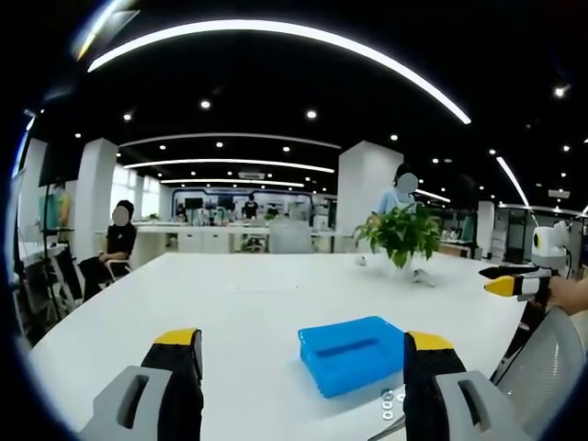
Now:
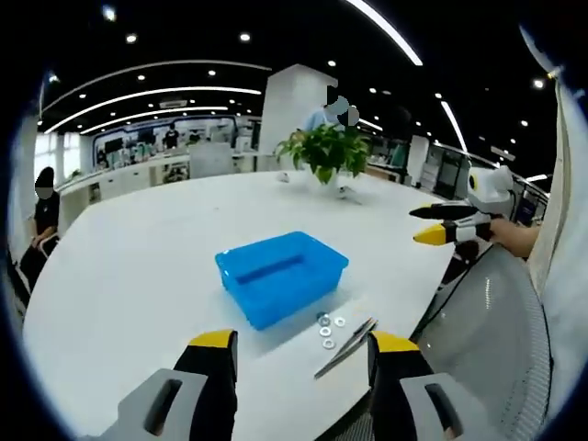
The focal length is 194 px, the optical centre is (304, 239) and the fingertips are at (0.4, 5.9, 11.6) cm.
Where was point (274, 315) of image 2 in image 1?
[343, 387]
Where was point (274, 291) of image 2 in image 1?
[346, 367]
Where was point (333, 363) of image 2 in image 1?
[388, 431]
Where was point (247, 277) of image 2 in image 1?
[324, 352]
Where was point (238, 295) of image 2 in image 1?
[314, 366]
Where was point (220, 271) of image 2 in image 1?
[301, 344]
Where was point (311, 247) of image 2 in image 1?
[385, 331]
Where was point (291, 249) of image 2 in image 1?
[367, 332]
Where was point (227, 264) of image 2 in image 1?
[308, 339]
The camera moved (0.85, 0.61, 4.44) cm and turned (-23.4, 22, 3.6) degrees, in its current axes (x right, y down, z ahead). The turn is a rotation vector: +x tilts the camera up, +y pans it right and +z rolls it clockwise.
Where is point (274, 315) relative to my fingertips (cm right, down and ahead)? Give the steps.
Same point in image 1: (343, 387)
Lens distortion: too large to triangulate
Depth ≈ 22.6 cm
Right of the camera ≈ -3.7 cm
Down from the camera ≈ 9.5 cm
Offset = (right, down, depth) − fingertips = (-3.7, 9.5, 22.6) − (0.4, 5.9, 11.6) = (-4.1, 3.6, 11.0) cm
Would closing now pinch that exact spot? no
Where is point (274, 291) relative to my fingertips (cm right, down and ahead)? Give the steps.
Same point in image 1: (346, 367)
Lens distortion: too large to triangulate
Depth ≈ 28.4 cm
Right of the camera ≈ -4.6 cm
Down from the camera ≈ 8.0 cm
Offset = (right, down, depth) − fingertips = (-4.6, 8.0, 28.4) − (0.4, 5.9, 11.6) = (-5.0, 2.1, 16.8) cm
Would closing now pinch that exact spot? no
